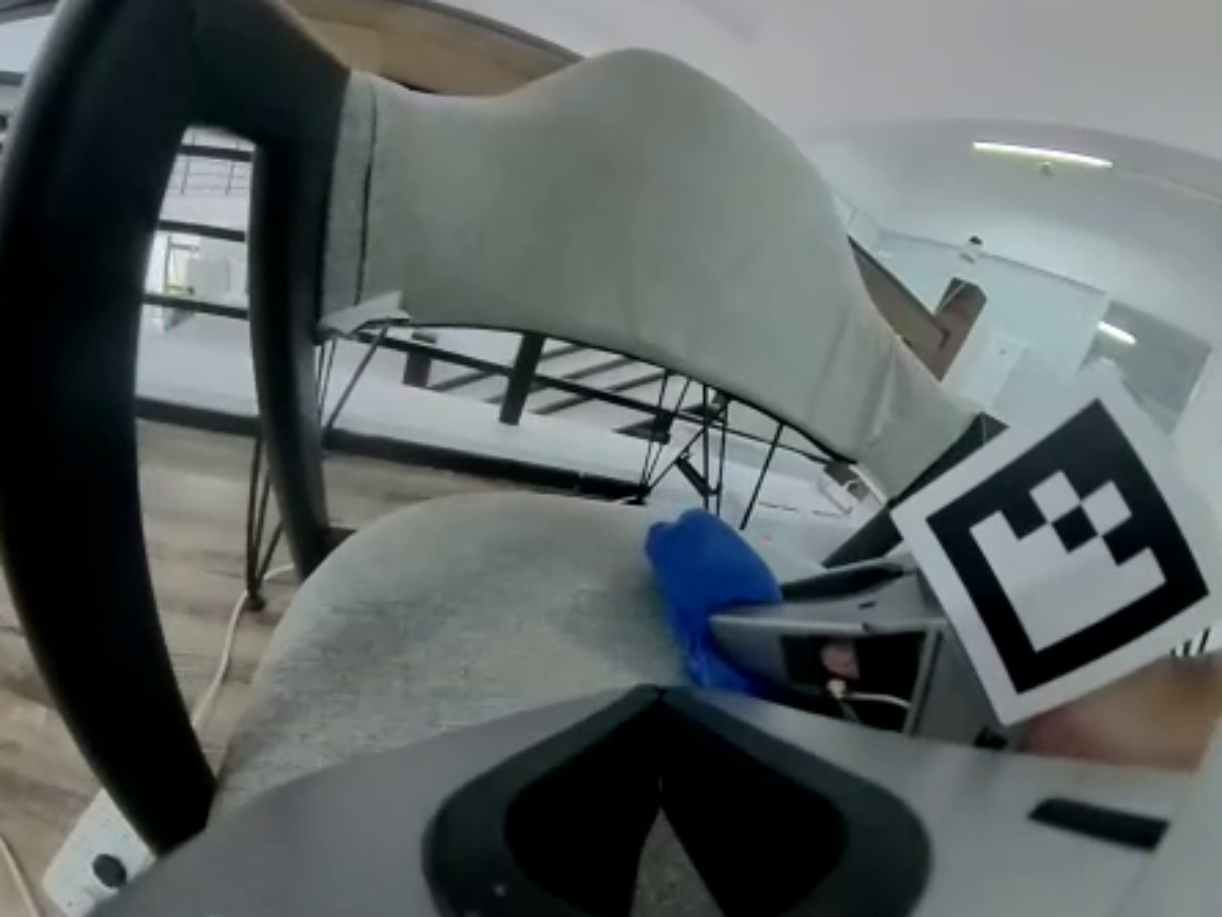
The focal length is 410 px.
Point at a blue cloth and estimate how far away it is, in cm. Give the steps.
Position in the image: (704, 566)
Edges: (668, 620), (775, 585)
Size in pixels = sqrt((775 - 668)^2 + (620 - 585)^2) = 113 px
Actual size: about 5.6 cm
Depth = focal length * actual size / size in pixels = 410 * 5.6 / 113 = 20.3 cm
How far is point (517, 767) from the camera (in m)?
0.067
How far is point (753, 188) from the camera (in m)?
0.316
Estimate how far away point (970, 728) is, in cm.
8.4
